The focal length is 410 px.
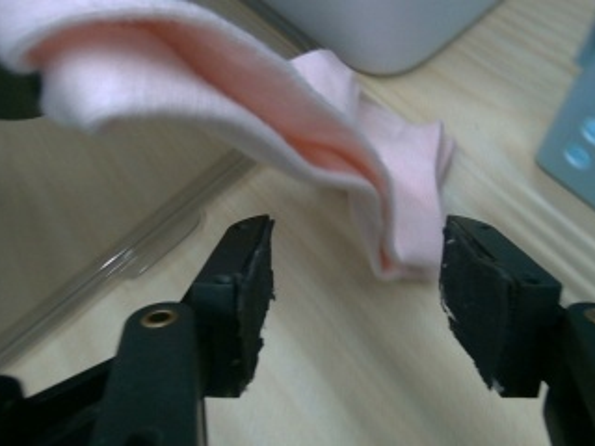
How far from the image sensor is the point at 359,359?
0.488 ft

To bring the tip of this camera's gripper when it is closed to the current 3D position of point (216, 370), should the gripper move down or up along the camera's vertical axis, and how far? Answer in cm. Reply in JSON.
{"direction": "down", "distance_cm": 2.0}

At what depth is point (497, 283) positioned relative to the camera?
66 mm

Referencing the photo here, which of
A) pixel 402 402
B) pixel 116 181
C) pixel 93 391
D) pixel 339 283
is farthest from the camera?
pixel 116 181

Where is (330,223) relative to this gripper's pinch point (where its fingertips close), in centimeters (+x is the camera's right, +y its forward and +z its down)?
(-0.2, 5.9, -0.6)

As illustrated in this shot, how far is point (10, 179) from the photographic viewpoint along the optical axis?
0.215m

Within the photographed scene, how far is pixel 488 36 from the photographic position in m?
0.189

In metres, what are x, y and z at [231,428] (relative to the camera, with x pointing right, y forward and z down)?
(-0.024, 0.150, 0.075)

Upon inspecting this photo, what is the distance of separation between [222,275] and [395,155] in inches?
4.53

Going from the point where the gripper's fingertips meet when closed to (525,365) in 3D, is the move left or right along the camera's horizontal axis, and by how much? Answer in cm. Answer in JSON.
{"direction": "right", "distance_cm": 2.1}

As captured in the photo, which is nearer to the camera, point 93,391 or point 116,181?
point 93,391

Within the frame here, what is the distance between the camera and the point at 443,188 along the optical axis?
0.166m

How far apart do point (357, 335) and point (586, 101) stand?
10.9 cm

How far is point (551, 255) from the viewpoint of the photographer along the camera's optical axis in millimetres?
147

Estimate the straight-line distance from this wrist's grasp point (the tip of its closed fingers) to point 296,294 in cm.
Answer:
5.8

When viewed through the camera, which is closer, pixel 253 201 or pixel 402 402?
pixel 402 402

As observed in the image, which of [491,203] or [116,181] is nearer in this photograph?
[491,203]

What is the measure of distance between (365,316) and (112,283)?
0.362 feet

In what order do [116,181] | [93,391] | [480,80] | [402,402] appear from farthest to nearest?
[116,181]
[480,80]
[402,402]
[93,391]

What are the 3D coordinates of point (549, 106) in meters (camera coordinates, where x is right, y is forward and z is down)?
(0.110, 0.169, -0.051)

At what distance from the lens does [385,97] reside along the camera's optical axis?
18.8cm

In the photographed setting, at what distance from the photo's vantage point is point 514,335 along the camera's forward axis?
0.062 metres

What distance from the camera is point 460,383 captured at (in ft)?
0.455

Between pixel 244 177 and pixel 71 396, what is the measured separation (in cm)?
13.4

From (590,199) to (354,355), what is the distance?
107 mm

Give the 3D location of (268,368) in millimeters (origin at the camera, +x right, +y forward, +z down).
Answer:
(-11, 155, 56)

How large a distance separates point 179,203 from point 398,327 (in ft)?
0.366
